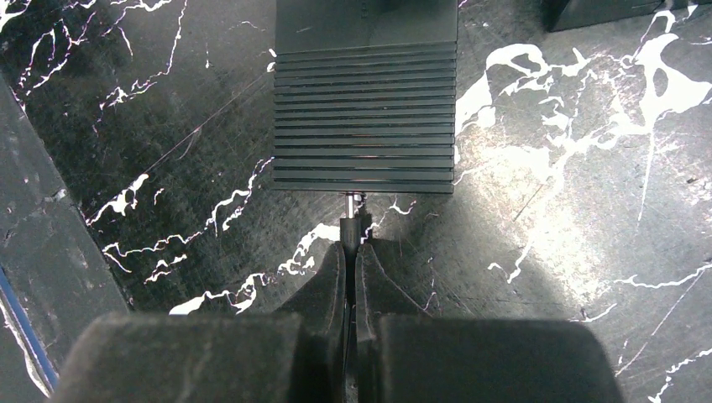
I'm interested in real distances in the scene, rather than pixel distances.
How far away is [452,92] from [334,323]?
8.7 cm

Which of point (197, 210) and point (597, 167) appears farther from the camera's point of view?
point (197, 210)

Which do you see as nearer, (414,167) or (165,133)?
(414,167)

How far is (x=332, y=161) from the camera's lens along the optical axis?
127 mm

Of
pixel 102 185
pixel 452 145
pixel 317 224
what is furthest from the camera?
pixel 102 185

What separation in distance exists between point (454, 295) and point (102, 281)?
0.580 feet

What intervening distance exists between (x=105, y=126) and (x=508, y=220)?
196mm

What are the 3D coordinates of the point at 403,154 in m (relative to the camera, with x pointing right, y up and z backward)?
(0.016, 0.018, -0.125)

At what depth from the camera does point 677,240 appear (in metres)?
0.128

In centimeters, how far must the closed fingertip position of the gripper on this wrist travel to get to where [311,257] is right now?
1.6

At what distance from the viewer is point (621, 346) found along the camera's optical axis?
132mm

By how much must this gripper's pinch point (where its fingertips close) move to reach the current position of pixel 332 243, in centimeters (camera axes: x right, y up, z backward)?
(-0.3, 0.1, -0.7)

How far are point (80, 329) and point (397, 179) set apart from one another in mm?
190

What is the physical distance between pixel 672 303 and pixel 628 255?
0.86 inches

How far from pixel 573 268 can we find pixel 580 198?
0.086 feet

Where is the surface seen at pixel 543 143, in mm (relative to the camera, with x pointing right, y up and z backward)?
(71, 23, -137)

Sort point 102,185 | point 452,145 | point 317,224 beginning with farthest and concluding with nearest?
point 102,185 > point 317,224 > point 452,145

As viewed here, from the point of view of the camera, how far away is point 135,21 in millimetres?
177

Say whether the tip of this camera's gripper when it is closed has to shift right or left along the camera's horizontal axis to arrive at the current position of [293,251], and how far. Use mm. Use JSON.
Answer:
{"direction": "left", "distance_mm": 20}

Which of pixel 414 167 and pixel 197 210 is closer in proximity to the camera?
pixel 414 167

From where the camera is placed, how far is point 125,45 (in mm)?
179

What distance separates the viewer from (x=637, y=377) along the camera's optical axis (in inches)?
5.16

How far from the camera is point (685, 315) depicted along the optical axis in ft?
0.418

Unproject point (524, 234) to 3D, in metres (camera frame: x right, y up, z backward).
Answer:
(0.064, -0.011, -0.139)

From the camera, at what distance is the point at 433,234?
0.482 feet

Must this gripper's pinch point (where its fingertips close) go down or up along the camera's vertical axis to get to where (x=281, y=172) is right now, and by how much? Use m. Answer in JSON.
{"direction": "up", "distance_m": 0.029}

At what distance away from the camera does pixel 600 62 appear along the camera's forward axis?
13.2cm
